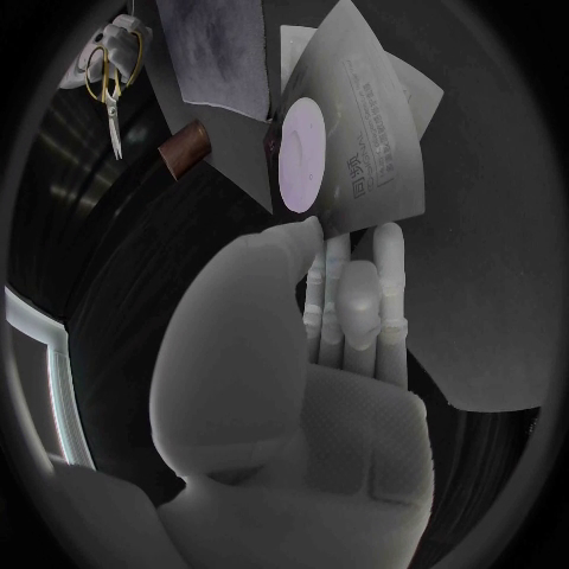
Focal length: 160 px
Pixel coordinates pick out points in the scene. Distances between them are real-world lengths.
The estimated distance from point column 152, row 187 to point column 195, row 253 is 68.8 cm.
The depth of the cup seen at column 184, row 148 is 26.9 cm.
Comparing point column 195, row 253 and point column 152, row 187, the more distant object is point column 152, row 187.
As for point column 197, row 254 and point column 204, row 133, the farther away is point column 197, row 254.
